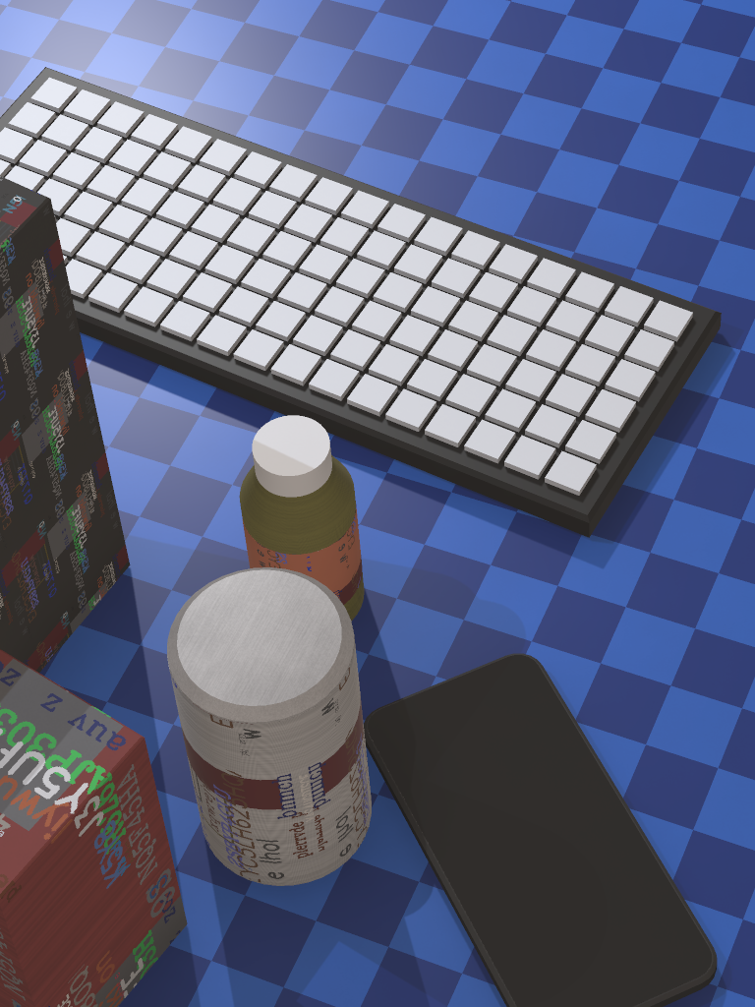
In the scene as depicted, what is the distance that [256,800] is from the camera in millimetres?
924

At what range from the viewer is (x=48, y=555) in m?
1.007

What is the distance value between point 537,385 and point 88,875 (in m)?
0.330

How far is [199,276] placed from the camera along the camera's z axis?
45.24 inches

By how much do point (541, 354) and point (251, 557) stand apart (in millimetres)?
173

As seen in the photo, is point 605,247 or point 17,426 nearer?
point 17,426

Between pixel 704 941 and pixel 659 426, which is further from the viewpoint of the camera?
pixel 659 426

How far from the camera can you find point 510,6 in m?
1.273

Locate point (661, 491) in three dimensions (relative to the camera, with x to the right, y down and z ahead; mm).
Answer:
(120, -5, 1083)

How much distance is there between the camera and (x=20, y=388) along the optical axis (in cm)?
93.6

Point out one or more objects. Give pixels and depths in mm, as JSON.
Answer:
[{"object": "can", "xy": [272, 724], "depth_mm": 884}, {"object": "keyboard", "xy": [353, 303], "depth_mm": 1134}]

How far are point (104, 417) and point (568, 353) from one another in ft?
0.671

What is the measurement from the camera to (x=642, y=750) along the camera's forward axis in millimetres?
1005

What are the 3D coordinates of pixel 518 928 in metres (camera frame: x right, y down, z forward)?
(0.052, 0.158, 0.951)

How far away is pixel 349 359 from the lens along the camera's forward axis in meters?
1.114

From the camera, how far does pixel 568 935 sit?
948 millimetres

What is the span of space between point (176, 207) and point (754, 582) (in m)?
0.324

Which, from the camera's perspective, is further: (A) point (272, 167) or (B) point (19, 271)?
(A) point (272, 167)
